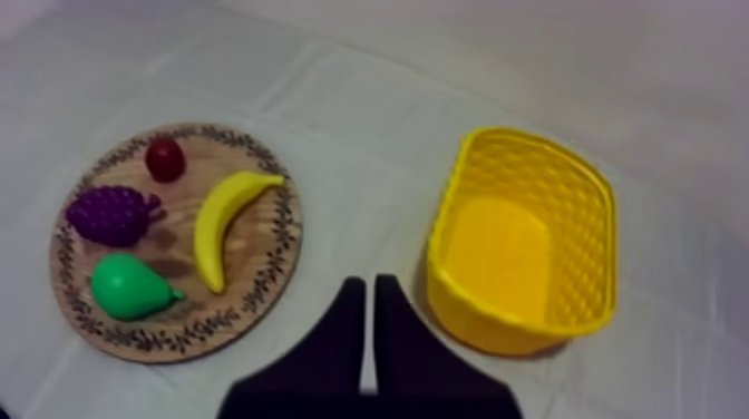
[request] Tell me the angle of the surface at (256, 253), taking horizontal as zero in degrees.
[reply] 11
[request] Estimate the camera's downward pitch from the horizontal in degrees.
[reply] 56
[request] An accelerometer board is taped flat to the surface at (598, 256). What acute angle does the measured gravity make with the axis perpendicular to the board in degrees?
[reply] 79
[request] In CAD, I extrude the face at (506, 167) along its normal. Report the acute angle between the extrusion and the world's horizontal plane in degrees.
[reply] 8
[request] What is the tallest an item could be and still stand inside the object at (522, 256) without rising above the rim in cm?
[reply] 10.5
